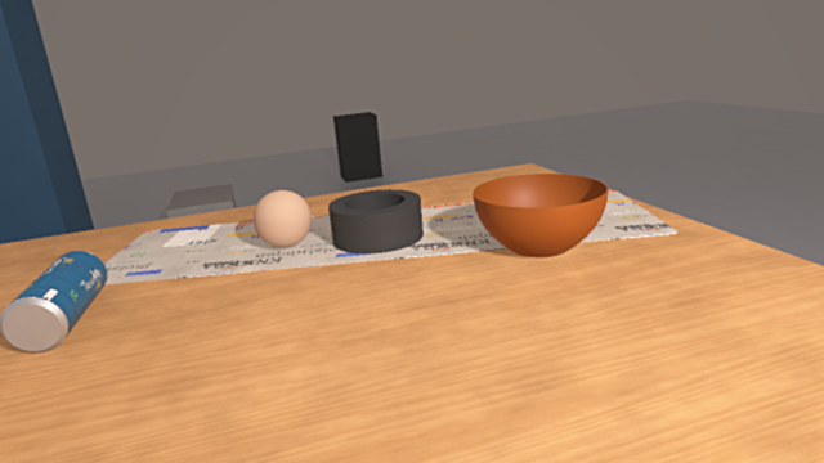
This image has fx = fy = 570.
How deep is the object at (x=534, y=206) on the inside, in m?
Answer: 0.061
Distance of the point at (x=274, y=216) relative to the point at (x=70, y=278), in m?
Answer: 0.219
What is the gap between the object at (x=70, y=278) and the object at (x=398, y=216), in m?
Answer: 0.250
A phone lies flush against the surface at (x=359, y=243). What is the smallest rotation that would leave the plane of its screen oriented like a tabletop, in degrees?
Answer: 90
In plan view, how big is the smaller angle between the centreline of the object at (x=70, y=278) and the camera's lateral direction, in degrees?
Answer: 77
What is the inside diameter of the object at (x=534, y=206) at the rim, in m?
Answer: 0.142
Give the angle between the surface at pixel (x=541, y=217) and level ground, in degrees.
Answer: 83
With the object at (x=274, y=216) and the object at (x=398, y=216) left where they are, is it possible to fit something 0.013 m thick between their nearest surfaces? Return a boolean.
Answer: true
